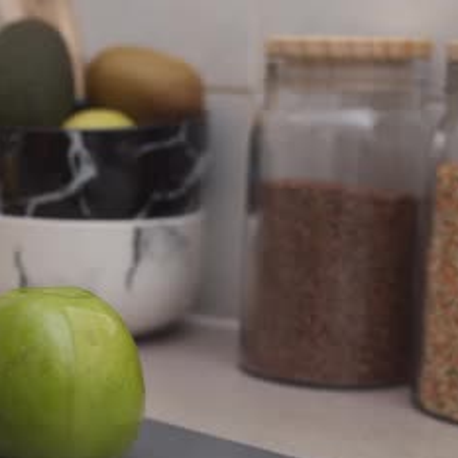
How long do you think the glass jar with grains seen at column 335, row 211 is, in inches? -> Looks like 7.4 in.
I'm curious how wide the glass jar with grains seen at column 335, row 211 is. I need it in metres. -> It's about 0.092 m across.
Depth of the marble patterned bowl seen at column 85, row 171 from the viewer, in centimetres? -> It's about 118.1 cm away.
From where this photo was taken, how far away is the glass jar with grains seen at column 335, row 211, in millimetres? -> Close to 1112 mm.
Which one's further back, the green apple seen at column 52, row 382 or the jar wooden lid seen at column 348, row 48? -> The jar wooden lid.
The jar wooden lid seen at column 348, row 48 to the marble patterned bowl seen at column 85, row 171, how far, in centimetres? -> The distance is about 16.7 cm.
